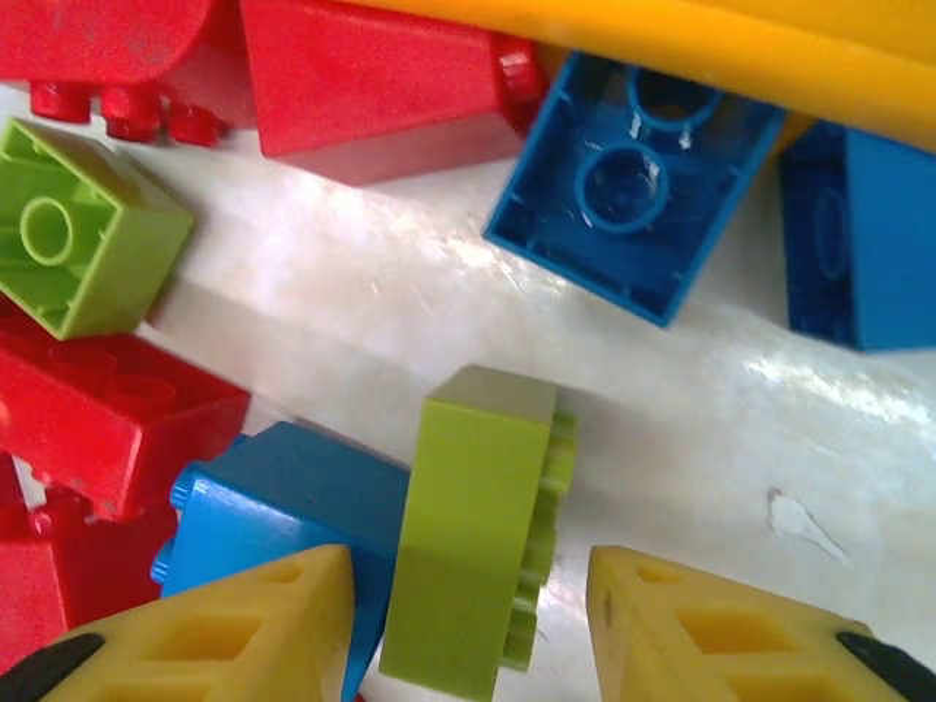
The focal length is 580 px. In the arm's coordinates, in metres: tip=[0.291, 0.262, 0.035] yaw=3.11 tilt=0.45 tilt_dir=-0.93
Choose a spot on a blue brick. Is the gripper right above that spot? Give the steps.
Blue brick: pixel (859, 201)
Where the gripper would land: (472, 574)
Offset right in the image: about 0.050 m
Offset up in the image: about 0.057 m
Image right, in the arm's axes = (cos(yaw), sin(yaw)) = (cos(3.11), sin(3.11)) = (-1.000, 0.032)
Image up, in the arm's axes = (-sin(yaw), cos(yaw)) = (-0.032, -1.000)
Move = offset right * image right + offset up * image up = 0.050 * (-1.000, 0.032) + 0.057 * (-0.032, -1.000) = (-0.052, -0.055) m
Goal = tip + move = (0.291, 0.262) + (-0.052, -0.055) = (0.239, 0.207) m
Distance to move = sqrt((-0.052)^2 + (-0.055)^2) = 0.076 m
Lined up (within 0.02 m)? 0.076 >= 0.02, so no
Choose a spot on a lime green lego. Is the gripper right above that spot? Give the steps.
Lime green lego: pixel (92, 237)
Where the gripper would land: (472, 574)
Offset right in the image: about -0.080 m
Offset up in the image: about 0.057 m
Image right, in the arm's axes = (cos(yaw), sin(yaw)) = (cos(3.11), sin(3.11)) = (-1.000, 0.032)
Image up, in the arm's axes = (-sin(yaw), cos(yaw)) = (-0.032, -1.000)
Move = offset right * image right + offset up * image up = -0.080 * (-1.000, 0.032) + 0.057 * (-0.032, -1.000) = (0.078, -0.060) m
Goal = tip + move = (0.291, 0.262) + (0.078, -0.060) = (0.369, 0.202) m
Distance to move = sqrt(0.078^2 + (-0.060)^2) = 0.098 m
Lined up (within 0.02 m)? 0.098 >= 0.02, so no
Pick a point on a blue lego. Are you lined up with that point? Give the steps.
Blue lego: pixel (641, 160)
Where the gripper would land: (472, 574)
Offset right in the image: about 0.024 m
Offset up in the image: about 0.065 m
Image right, in the arm's axes = (cos(yaw), sin(yaw)) = (cos(3.11), sin(3.11)) = (-1.000, 0.032)
Image up, in the arm's axes = (-sin(yaw), cos(yaw)) = (-0.032, -1.000)
Move = offset right * image right + offset up * image up = 0.024 * (-1.000, 0.032) + 0.065 * (-0.032, -1.000) = (-0.026, -0.064) m
Goal = tip + move = (0.291, 0.262) + (-0.026, -0.064) = (0.265, 0.198) m
Distance to move = sqrt((-0.026)^2 + (-0.064)^2) = 0.069 m
Lined up (within 0.02 m)? 0.069 >= 0.02, so no
